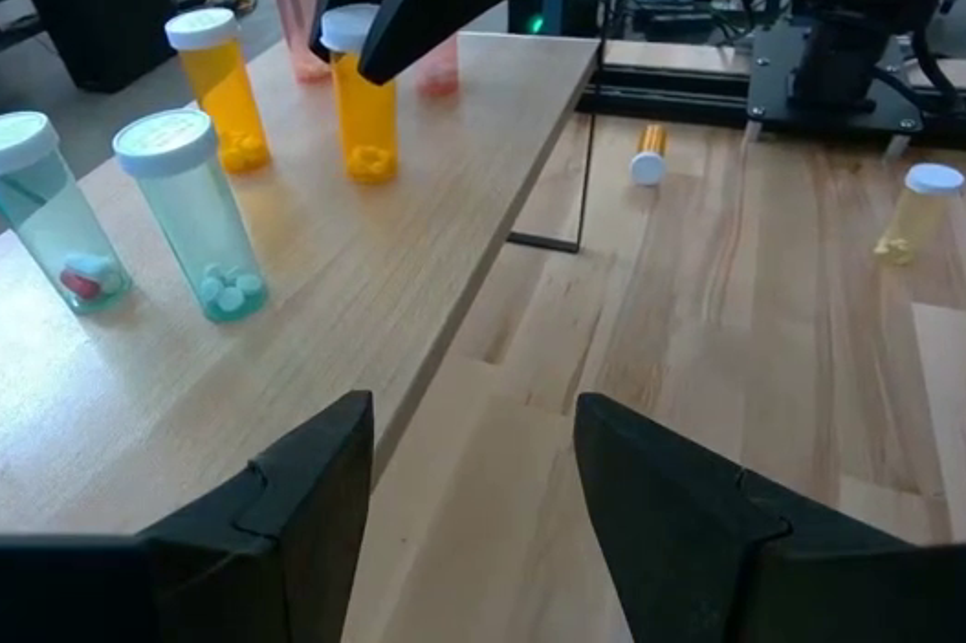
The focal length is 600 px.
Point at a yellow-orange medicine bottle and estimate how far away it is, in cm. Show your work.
Position in the image: (367, 105)
Edges: (336, 99), (395, 87)
Apparent size = √((395 - 336)² + (99 - 87)²) = 60 px
Real size ≈ 2.4 cm
Distance from the camera = focal length · real size / apparent size = 600 · 2.4 / 60 = 24.0 cm
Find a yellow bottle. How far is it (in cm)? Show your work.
Position in the image: (933, 184)
Edges: (898, 264), (941, 165)
Apparent size = √((941 - 898)² + (264 - 165)²) = 108 px
Real size ≈ 6.6 cm
Distance from the camera = focal length · real size / apparent size = 600 · 6.6 / 108 = 36.7 cm
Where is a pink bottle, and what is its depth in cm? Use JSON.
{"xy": [294, 22], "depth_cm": 31.0}
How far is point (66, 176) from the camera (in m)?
0.184
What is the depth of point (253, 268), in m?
0.192
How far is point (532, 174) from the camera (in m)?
0.245
